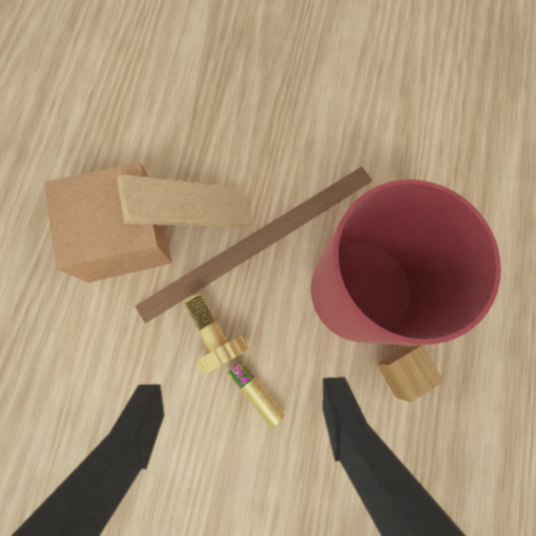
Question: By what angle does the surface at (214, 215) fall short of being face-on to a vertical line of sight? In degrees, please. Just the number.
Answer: 38

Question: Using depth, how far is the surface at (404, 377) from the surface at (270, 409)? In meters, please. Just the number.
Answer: 0.124

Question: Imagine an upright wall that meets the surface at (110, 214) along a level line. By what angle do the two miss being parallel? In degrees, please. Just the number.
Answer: 90

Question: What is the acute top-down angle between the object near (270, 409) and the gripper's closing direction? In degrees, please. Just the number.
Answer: 52

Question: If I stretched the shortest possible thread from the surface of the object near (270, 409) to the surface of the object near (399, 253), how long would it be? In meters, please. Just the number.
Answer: 0.084

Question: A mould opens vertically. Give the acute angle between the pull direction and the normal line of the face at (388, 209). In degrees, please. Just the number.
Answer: 88

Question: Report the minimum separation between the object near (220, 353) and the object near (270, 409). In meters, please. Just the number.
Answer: 0.005

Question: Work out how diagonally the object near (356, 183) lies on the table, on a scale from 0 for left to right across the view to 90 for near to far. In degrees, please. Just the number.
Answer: 33

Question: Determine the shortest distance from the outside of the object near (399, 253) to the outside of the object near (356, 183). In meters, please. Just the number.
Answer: 0.039

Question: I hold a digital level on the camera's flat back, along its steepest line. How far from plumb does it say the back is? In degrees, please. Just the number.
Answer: 78

